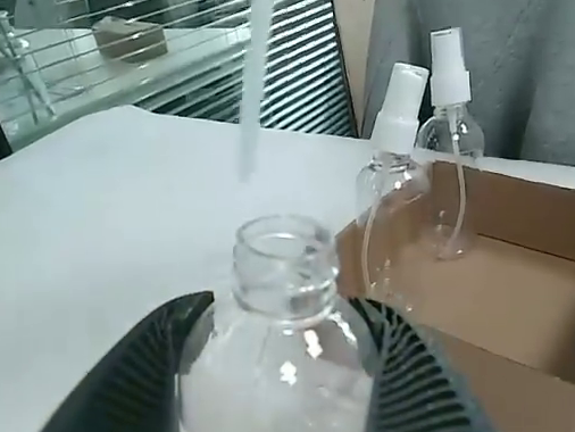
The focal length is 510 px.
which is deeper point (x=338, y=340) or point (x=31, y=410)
point (x=31, y=410)
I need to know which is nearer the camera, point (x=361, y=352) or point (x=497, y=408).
point (x=361, y=352)
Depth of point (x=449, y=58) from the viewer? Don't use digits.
thirty-two centimetres
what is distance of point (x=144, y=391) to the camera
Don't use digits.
nine centimetres
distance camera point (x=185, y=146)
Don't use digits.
sixty-six centimetres
